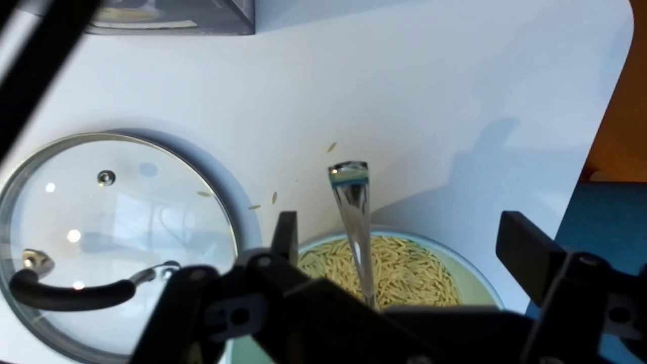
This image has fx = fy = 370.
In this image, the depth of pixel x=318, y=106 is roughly 24.3 cm.
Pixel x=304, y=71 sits 23.9 cm from the camera.
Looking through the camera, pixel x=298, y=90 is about 24.1 cm away.
